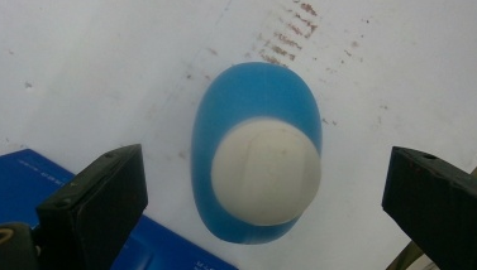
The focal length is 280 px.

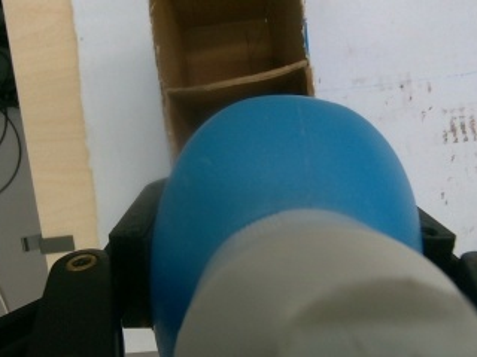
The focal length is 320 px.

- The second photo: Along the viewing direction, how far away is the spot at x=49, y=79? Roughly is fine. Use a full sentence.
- The z-distance from the camera to the spot at x=49, y=79 is 15 in.
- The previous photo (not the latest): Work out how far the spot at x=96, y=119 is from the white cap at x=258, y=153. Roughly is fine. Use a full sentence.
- The distance from the spot at x=96, y=119 to the white cap at x=258, y=153 is 9 in.
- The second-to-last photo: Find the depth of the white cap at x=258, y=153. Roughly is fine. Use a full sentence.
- The white cap at x=258, y=153 appears at a camera distance of 3 in.
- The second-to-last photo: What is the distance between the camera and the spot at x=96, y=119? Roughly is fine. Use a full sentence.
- From the look of it, the spot at x=96, y=119 is 10 in from the camera.
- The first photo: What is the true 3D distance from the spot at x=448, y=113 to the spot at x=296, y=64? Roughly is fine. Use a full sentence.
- The distance from the spot at x=448, y=113 to the spot at x=296, y=64 is 7 in.
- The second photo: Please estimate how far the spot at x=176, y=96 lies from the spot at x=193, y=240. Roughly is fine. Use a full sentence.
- The segment joining the spot at x=176, y=96 and the spot at x=193, y=240 has a length of 6 in.
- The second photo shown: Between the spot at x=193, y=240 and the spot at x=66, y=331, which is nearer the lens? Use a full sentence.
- Checking the spot at x=66, y=331 against the spot at x=193, y=240, the one with less depth is the spot at x=66, y=331.
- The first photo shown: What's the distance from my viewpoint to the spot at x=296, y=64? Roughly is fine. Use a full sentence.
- The depth at the spot at x=296, y=64 is 10 in.
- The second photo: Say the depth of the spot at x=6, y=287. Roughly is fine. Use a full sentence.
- The spot at x=6, y=287 lies at roughly 44 in from the camera.
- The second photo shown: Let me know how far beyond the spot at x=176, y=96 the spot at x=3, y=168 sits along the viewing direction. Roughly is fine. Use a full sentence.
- The camera's distance to the spot at x=3, y=168 is greater than its distance to the spot at x=176, y=96 by 34 in.
